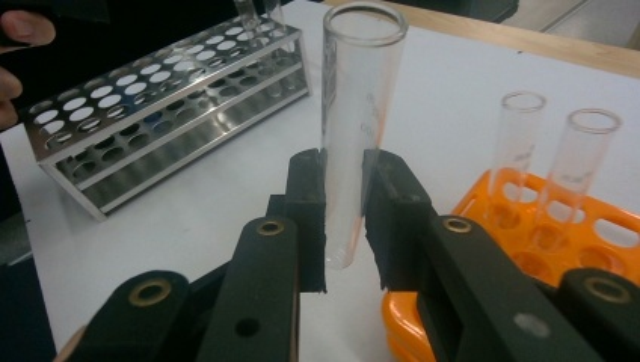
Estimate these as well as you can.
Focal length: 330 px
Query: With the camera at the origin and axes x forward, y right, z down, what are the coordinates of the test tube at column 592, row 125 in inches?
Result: (4.7, 4.0, -0.8)
